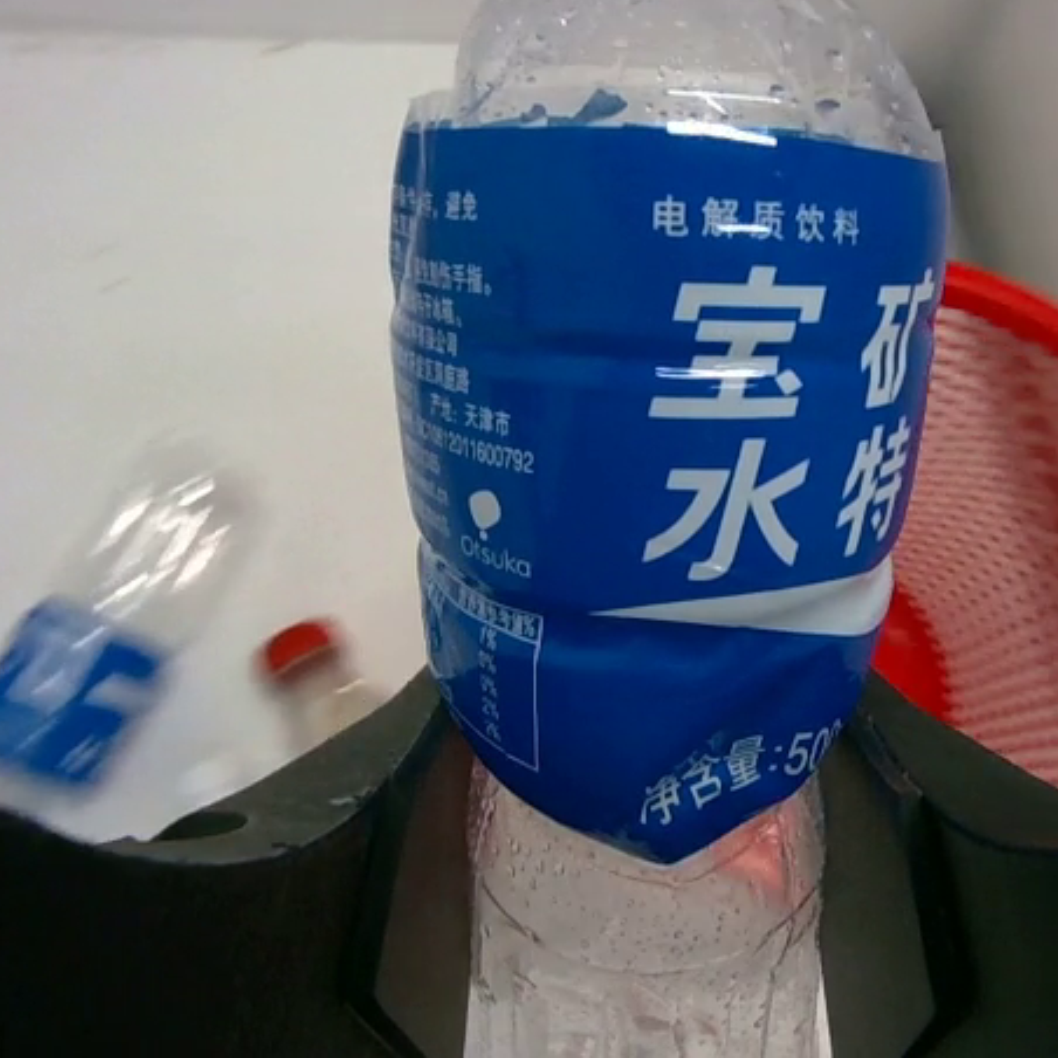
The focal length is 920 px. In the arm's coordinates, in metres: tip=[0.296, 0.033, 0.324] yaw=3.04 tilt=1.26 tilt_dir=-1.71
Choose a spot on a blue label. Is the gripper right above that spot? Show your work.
Blue label: at (663, 333)
Going straight down, the gripper lands at: (645, 647)
Gap right in the picture ≈ -0.006 m
Gap up in the picture ≈ 0.005 m
Picture right, in the arm's axes = (cos(yaw), sin(yaw)) = (cos(3.04), sin(3.04)) = (-0.995, 0.101)
Picture up, in the arm's axes = (-sin(yaw), cos(yaw)) = (-0.101, -0.995)
Move = gap right * picture right + gap up * picture up = -0.006 * (-0.995, 0.101) + 0.005 * (-0.101, -0.995) = (0.005, -0.006) m
Target = tip + move = (0.296, 0.033) + (0.005, -0.006) = (0.301, 0.027) m
Length of the move = sqrt(0.005^2 + (-0.006)^2) = 0.008 m
Lined up (within 0.02 m)? 0.008 < 0.02, so yes
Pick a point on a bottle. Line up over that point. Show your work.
Bottle: at (670, 214)
Going straight down, the gripper lands at: (645, 647)
Gap right in the picture ≈ -0.006 m, ignoring height (the point only appears right of the landing spot because of the viewpoint)
Gap up in the picture ≈ 0.012 m
Picture right, in the arm's axes = (cos(yaw), sin(yaw)) = (cos(3.04), sin(3.04)) = (-0.995, 0.101)
Picture up, in the arm's axes = (-sin(yaw), cos(yaw)) = (-0.101, -0.995)
Move = gap right * picture right + gap up * picture up = -0.006 * (-0.995, 0.101) + 0.012 * (-0.101, -0.995) = (0.005, -0.013) m
Target = tip + move = (0.296, 0.033) + (0.005, -0.013) = (0.301, 0.020) m
Length of the move = sqrt(0.005^2 + (-0.013)^2) = 0.014 m
Lined up to begin with (within 0.02 m)? 0.014 < 0.02, so yes
